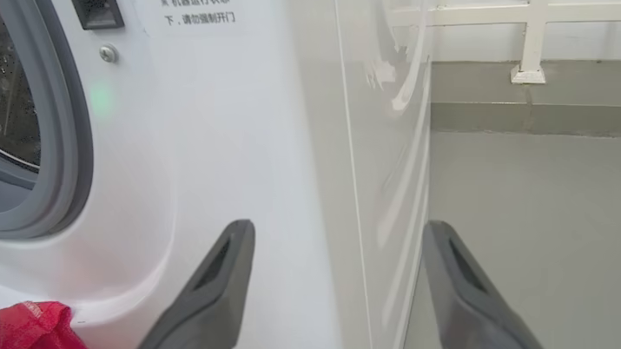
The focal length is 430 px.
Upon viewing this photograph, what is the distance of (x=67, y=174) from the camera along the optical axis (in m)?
0.261

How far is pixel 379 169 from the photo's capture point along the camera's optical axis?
291 millimetres

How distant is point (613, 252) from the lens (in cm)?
61.9

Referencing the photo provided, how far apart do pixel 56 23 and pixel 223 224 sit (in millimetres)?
124

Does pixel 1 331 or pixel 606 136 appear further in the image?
pixel 606 136

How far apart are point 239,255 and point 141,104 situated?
14.7 cm

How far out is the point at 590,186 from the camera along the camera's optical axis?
0.763 metres

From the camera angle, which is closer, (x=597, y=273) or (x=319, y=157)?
(x=319, y=157)

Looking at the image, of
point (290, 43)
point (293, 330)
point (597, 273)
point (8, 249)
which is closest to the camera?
point (290, 43)

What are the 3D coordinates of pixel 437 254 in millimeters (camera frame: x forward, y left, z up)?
(92, -28, -18)

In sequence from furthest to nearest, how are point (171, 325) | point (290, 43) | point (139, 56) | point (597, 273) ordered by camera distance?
1. point (597, 273)
2. point (139, 56)
3. point (290, 43)
4. point (171, 325)

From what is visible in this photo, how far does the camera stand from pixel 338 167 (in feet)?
0.671

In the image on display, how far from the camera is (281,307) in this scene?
0.239m

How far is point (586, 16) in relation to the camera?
920mm

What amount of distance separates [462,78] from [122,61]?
3.276 ft

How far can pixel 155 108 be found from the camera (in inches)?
8.32

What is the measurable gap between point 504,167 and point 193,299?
0.866 metres

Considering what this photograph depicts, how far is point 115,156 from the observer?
0.244 meters

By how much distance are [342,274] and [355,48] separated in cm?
11.7

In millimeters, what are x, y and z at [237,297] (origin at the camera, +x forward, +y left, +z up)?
(90, 16, -26)

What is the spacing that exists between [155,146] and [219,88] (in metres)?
0.073

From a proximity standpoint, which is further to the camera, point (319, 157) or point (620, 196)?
point (620, 196)

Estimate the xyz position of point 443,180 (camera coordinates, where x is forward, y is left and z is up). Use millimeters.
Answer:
(831, -261, -13)
